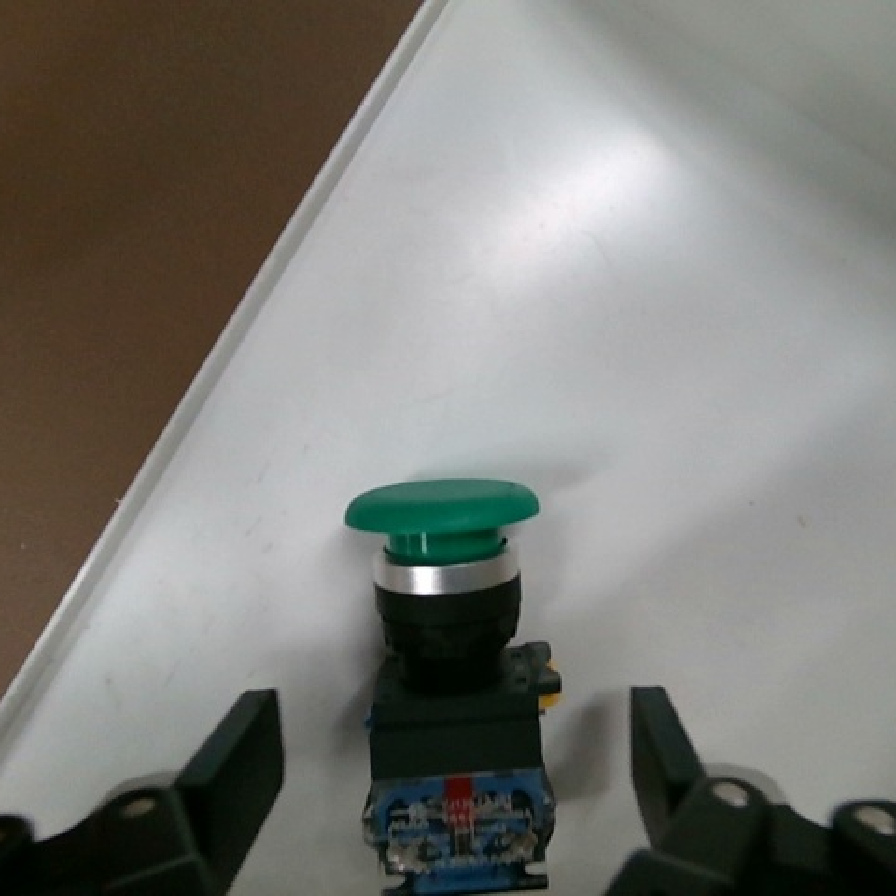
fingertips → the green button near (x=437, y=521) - 57 millimetres
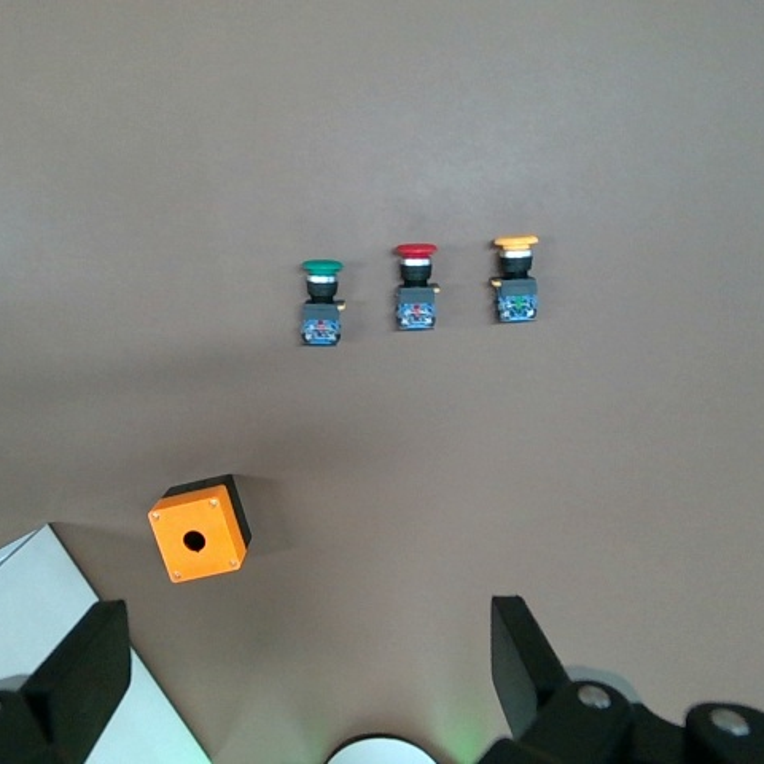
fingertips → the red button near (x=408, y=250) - 437 millimetres
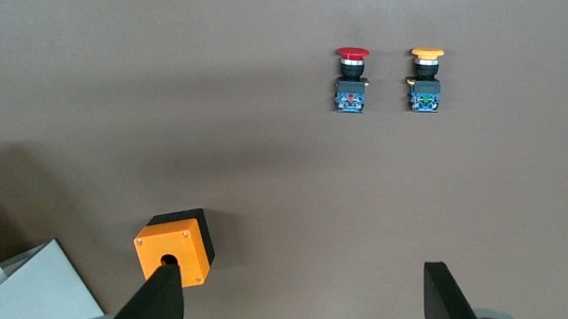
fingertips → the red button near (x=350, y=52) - 359 millimetres
